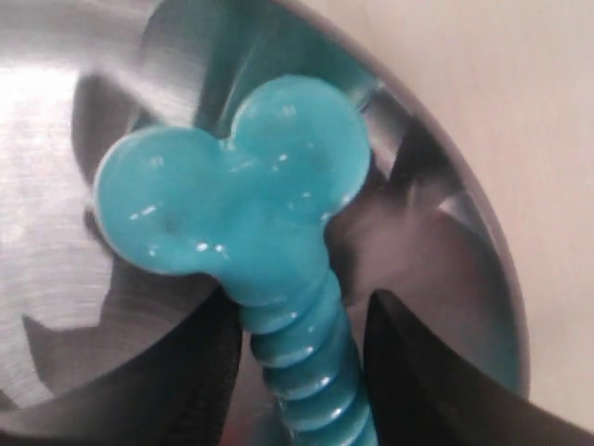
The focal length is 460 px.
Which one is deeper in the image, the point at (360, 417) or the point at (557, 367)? point at (557, 367)
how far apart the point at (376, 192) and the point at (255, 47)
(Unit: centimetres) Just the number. 5.0
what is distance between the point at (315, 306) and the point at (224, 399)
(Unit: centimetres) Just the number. 2.8
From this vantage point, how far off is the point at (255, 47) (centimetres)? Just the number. 10.8
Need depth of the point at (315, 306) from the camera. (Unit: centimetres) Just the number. 10.5
